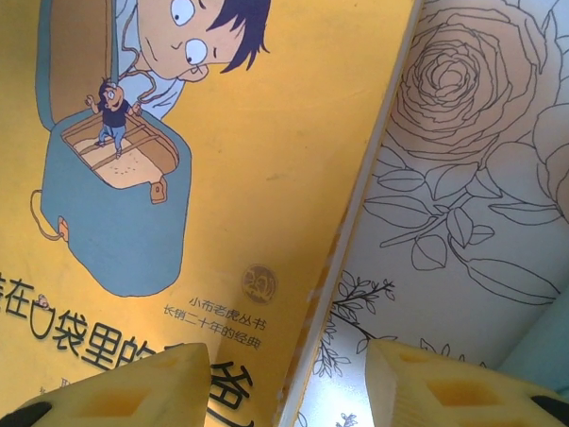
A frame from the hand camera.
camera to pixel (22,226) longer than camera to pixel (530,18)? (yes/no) Yes
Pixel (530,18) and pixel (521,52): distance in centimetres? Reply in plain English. Around 0.7 cm, point to point.
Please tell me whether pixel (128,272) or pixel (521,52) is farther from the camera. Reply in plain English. pixel (128,272)
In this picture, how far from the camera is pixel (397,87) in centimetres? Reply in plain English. About 8.9 cm from the camera.
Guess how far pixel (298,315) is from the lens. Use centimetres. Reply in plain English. Looks like 8.8 cm.
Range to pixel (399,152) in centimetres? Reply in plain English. 9.2 cm, roughly.
